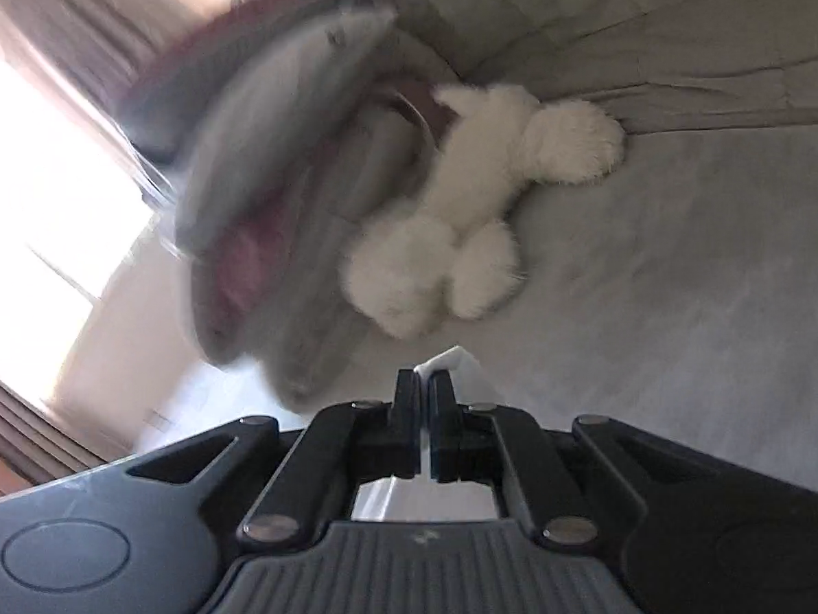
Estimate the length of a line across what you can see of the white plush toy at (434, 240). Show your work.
Physical size ≈ 27.4 cm
Edge pixels: (371, 318), (545, 104)
Size in pixels = √((545 - 371)² + (318 - 104)²) = 276 px
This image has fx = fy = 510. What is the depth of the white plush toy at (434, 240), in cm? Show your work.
Depth = focal length × physical size / size in pixels = 510 × 27.4 / 276 = 50.6 cm
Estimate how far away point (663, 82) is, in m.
0.370
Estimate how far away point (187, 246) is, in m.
0.543
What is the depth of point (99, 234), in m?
2.234
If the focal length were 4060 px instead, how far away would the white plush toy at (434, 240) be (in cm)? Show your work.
Depth = focal length × physical size / size in pixels = 4060 × 27.4 / 276 = 403.1 cm
